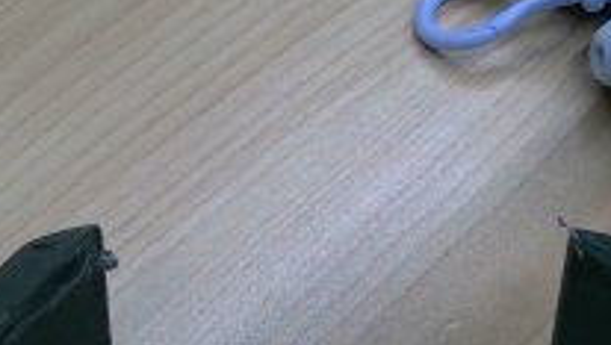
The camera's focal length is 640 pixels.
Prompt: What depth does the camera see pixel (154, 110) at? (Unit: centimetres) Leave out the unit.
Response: 15.5

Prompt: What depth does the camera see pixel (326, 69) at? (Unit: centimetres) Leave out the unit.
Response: 15.9

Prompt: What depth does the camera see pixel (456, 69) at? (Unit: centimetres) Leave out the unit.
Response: 15.7

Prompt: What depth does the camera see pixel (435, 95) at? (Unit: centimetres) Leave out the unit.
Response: 15.2

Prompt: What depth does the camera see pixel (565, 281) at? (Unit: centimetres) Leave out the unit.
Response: 9.1

